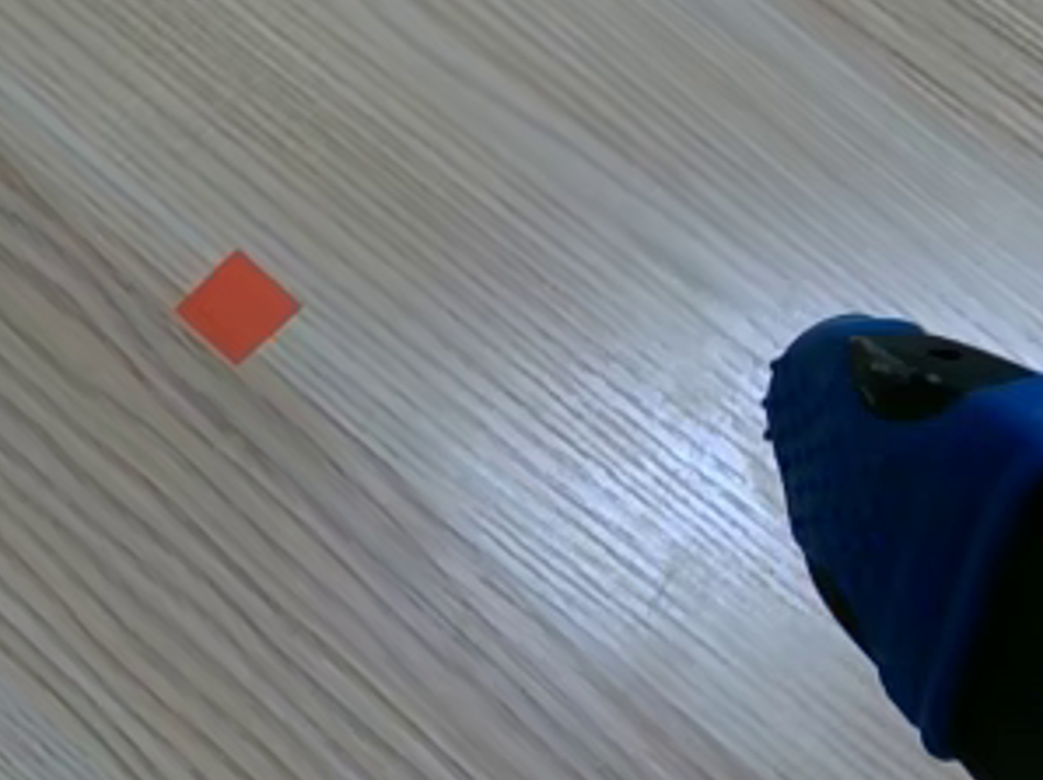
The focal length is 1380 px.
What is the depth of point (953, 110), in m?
0.34
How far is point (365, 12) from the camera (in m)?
0.33
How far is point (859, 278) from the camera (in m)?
0.33
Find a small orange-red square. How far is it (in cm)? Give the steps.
Pixel: (236, 309)
Edges: (205, 341), (269, 277)
Apparent size = sqrt((269 - 205)^2 + (341 - 277)^2) = 91 px
Physical size ≈ 2.0 cm
Depth = focal length * physical size / apparent size = 1380 * 2.0 / 91 = 30.3 cm
